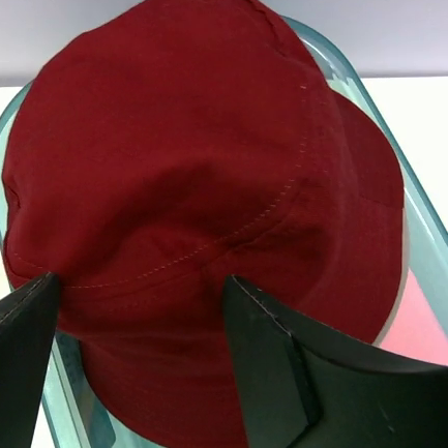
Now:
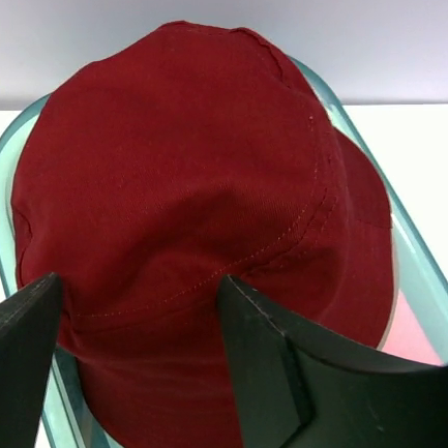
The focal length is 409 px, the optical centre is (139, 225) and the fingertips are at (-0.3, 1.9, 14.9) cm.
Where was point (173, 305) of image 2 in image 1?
[154, 279]
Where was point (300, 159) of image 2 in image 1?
[287, 132]
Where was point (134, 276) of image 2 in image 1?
[113, 249]
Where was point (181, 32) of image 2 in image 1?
out of view
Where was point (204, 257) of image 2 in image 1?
[187, 232]
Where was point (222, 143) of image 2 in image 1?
[208, 113]
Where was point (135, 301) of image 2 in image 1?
[113, 274]
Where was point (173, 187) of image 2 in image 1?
[152, 161]
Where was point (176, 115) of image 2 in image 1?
[160, 84]
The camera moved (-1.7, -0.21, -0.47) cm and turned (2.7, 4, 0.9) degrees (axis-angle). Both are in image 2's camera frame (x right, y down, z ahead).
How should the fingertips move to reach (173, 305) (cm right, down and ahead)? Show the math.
Same point in image 1: (154, 279)
Lens distortion: small
With the camera's turn undone = (154, 279) rotated by (-2.7, -4, -0.9) degrees = (126, 299)
Shift in x = 126 - 173 = -47 px
Pixels from centre = 126 - 139 = -13 px
Depth = (focal length * move right - pixels from centre * move ahead) / shift = (409 * (-1.7) - (-13) * (-0.47)) / (-47) = (-695.3 - 6.11) / (-47) = -701.41 / (-47) = 14.9 cm
Right of the camera = (x - centre x) * depth / focal length = (173 - 139) * 14.9 / 409 = 1.2 cm
Down from the camera = (y - centre y) * depth / focal length = (305 - 225) * 14.9 / 409 = 2.9 cm
From the fingertips = (right, down, depth) - fingertips = (1.2, 2.9, 14.9) - (-0.3, 1.9, 14.9) = (1.5, 1.0, 0.0) cm
Between the fingers? yes
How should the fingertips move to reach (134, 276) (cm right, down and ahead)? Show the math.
Same point in image 1: (113, 249)
Lens distortion: small
With the camera's turn undone = (113, 249) rotated by (-2.7, -4, -0.9) degrees = (85, 269)
Shift in x = 85 - 134 = -49 px
Pixels from centre = 85 - 139 = -54 px
Depth = (focal length * move right - pixels from centre * move ahead) / shift = (409 * (-1.7) - (-54) * (-0.47)) / (-49) = (-695.3 - 25.38) / (-49) = -720.68 / (-49) = 14.7 cm
Right of the camera = (x - centre x) * depth / focal length = (134 - 139) * 14.7 / 409 = -0.2 cm
Down from the camera = (y - centre y) * depth / focal length = (276 - 225) * 14.7 / 409 = 1.8 cm
From the fingertips = (right, down, depth) - fingertips = (-0.2, 1.8, 14.7) - (-0.3, 1.9, 14.9) = (0.1, -0.1, -0.2) cm
Between the fingers? yes
